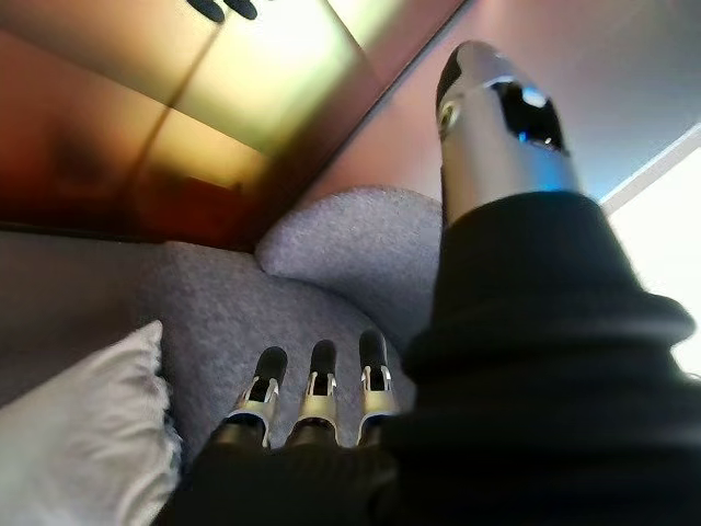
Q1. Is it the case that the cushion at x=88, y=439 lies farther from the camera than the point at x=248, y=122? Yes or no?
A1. no

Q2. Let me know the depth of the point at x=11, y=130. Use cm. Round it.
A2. About 62 cm from the camera.

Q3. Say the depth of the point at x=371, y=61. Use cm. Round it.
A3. Close to 101 cm.

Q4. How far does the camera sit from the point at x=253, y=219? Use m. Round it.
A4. Estimated at 1.24 m.

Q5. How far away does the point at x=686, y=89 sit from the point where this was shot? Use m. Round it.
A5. About 0.85 m from the camera.

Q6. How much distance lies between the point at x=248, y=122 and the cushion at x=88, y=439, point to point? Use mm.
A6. ~821 mm

